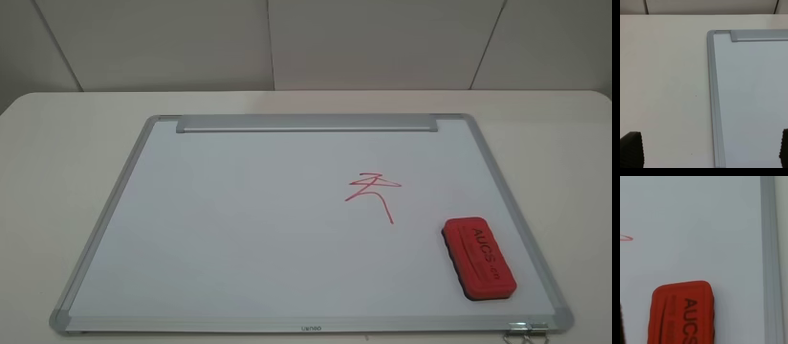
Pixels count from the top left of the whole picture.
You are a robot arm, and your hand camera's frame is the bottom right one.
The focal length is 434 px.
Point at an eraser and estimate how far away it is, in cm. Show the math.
Location: (681, 328)
Edges: (648, 329), (713, 329)
Apparent size = 713 - 648 = 65 px
Real size ~ 5.9 cm
Distance = focal length * real size / apparent size = 434 * 5.9 / 65 = 39.4 cm
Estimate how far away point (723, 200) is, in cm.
52.2
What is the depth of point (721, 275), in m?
0.45
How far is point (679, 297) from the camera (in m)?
0.41
